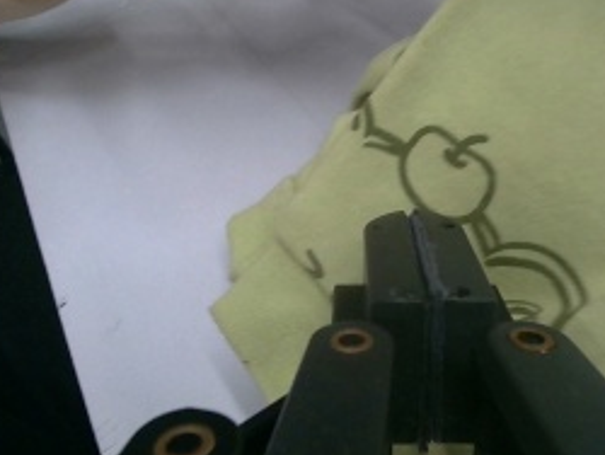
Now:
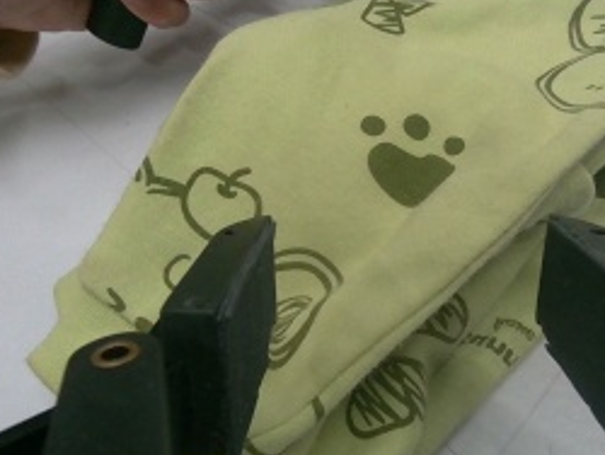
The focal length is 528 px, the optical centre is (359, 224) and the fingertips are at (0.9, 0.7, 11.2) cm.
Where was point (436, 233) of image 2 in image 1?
out of view
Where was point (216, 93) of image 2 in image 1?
[458, 36]
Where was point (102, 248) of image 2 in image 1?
[306, 200]
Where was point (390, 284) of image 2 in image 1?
out of view
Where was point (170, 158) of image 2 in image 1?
[395, 108]
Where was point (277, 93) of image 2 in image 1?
[532, 47]
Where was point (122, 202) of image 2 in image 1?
[331, 150]
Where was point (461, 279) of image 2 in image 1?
out of view
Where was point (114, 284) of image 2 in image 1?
[315, 246]
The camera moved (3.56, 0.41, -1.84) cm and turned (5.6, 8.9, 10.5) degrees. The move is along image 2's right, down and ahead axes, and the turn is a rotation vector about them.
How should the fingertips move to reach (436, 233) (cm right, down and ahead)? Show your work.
Same point in image 1: out of view, so can't triangulate
Depth ≈ 12.3 cm
Right of the camera = (x - centre x) × depth / focal length = (436 - 359) × 12.3 / 528 = 1.8 cm
Down from the camera = (y - centre y) × depth / focal length = (233 - 224) × 12.3 / 528 = 0.2 cm
Offset = (right, down, depth) - fingertips = (1.8, 0.2, 12.3) - (0.9, 0.7, 11.2) = (0.9, -0.5, 1.1) cm
Is that point where the fingertips would close? maybe
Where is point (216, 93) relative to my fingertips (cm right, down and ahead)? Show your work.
Same point in image 1: (458, 36)
Lens distortion: small
Corrected for the turn = (458, 36) rotated by (-5.6, -8.9, -10.5) degrees = (344, 87)
Shift in x = 344 - 216 = 128 px
Pixels from centre = 344 - 359 = -15 px
Depth = (focal length × move right - pixels from centre × move ahead) / shift = (528 × 3.56 - (-15) × (-1.84)) / 128 = (1879.68 - 27.6) / 128 = 1852.08 / 128 = 14.5 cm
Right of the camera = (x - centre x) × depth / focal length = (216 - 359) × 14.5 / 528 = -3.9 cm
Down from the camera = (y - centre y) × depth / focal length = (93 - 224) × 14.5 / 528 = -3.6 cm
Offset = (right, down, depth) - fingertips = (-3.9, -3.6, 14.5) - (0.9, 0.7, 11.2) = (-4.8, -4.3, 3.3) cm
Is that point where the fingertips would close? no
